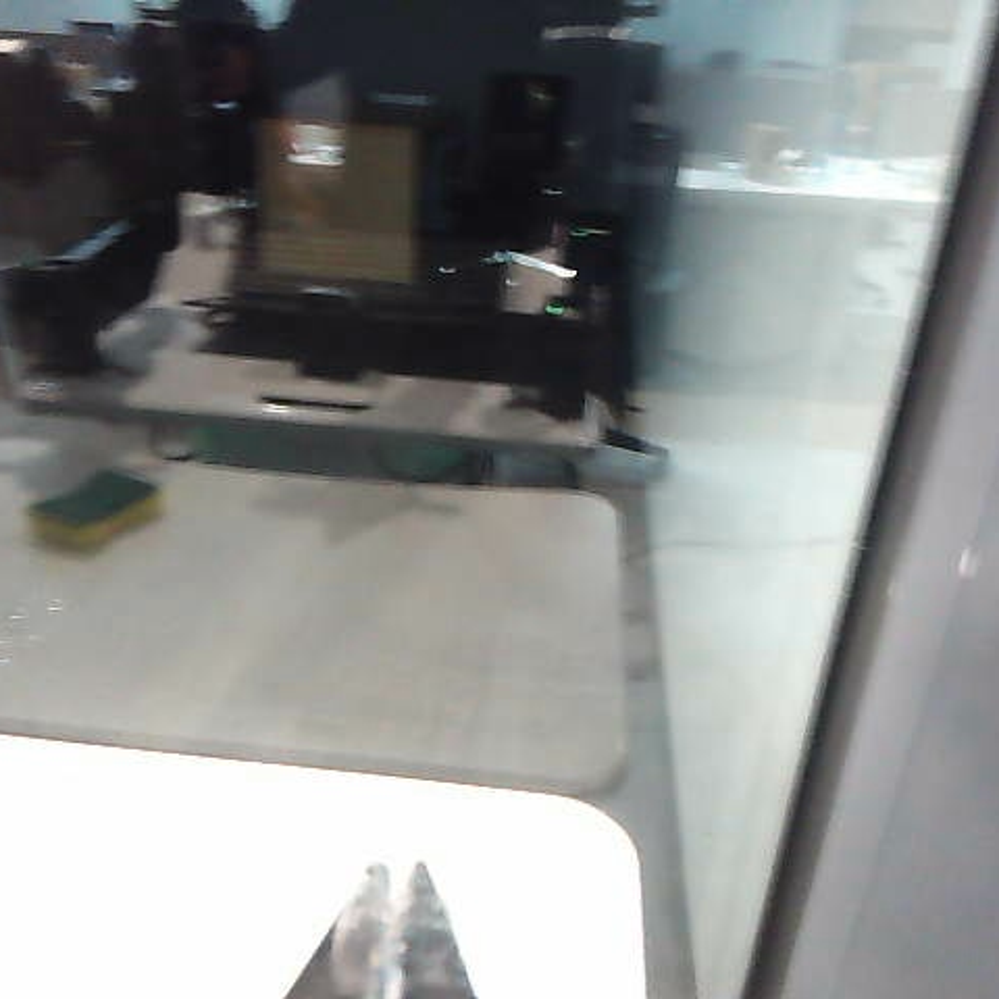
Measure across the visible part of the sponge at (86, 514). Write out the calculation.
True size ≈ 12.0 cm
Endpoints: (38, 538), (151, 483)
Size in the image = √((151 − 38)² + (538 − 483)²) = 126 px
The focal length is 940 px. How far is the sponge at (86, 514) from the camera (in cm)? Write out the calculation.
Distance from the camera = focal length × true size / size in the image = 940 × 12.0 / 126 = 89.5 cm
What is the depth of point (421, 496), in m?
1.012
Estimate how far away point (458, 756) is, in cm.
64.8
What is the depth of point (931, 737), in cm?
52.2
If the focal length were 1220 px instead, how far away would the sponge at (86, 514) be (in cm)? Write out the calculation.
Distance from the camera = focal length × true size / size in the image = 1220 × 12.0 / 126 = 116.2 cm
